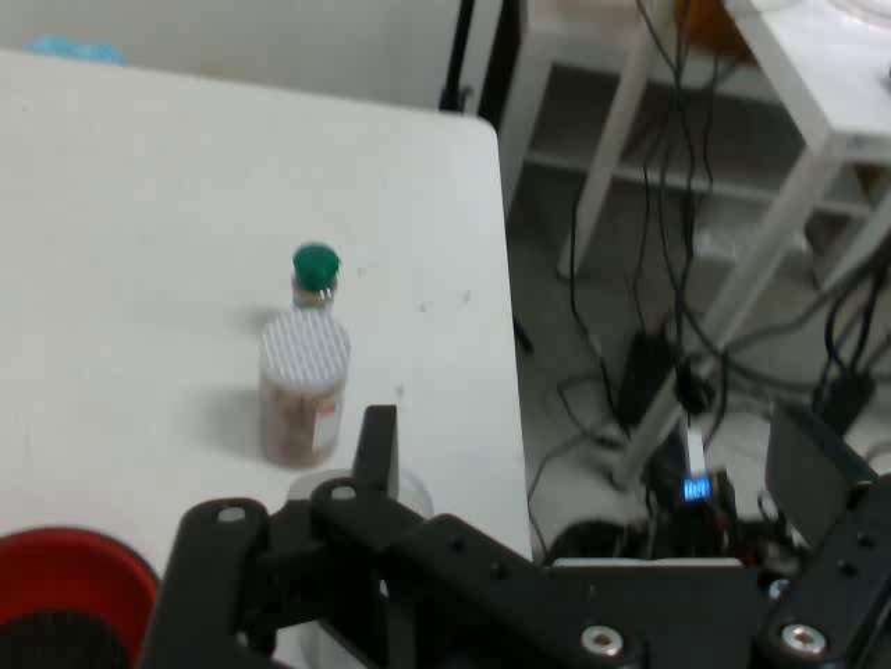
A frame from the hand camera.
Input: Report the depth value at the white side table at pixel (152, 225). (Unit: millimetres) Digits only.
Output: 806
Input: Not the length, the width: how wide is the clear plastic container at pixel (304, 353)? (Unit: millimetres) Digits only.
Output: 61
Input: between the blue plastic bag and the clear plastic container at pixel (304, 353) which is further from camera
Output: blue plastic bag
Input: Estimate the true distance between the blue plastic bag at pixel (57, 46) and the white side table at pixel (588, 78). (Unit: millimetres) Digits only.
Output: 1056
